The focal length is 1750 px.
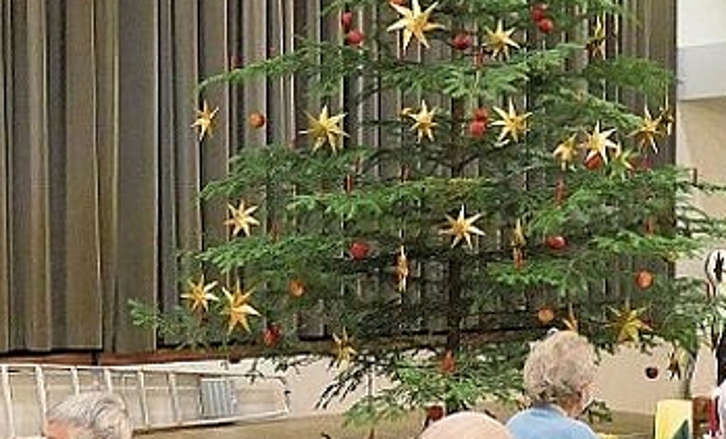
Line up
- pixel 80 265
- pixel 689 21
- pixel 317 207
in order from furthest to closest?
pixel 689 21, pixel 80 265, pixel 317 207

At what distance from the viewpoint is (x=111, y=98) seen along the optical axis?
399 inches

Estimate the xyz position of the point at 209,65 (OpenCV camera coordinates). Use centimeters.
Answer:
(-93, -93, 1062)

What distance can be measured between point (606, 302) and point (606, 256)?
1.58ft

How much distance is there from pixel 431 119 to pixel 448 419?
5048 millimetres

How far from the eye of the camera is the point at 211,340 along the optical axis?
8.80 metres

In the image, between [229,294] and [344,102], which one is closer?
[229,294]

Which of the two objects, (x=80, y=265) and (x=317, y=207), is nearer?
(x=317, y=207)

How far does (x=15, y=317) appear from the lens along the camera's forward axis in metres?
9.92

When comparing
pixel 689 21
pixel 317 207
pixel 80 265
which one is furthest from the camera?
pixel 689 21

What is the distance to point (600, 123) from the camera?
330 inches

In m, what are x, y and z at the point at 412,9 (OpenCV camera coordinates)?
(0.23, -0.95, 8.04)

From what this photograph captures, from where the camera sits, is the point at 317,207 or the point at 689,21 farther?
the point at 689,21

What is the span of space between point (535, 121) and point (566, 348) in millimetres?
3353

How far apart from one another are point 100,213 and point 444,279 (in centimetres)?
259

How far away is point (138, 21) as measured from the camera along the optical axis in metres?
10.3

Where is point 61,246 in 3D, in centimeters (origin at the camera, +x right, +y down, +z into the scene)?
(-175, 16, 1008)

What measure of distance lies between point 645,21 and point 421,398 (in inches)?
251

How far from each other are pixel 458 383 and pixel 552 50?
1632 millimetres

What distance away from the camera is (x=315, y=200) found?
25.9 ft

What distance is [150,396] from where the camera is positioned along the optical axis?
1049cm

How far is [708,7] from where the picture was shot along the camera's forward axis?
45.2 feet

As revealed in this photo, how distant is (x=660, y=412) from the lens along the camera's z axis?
5.72 m
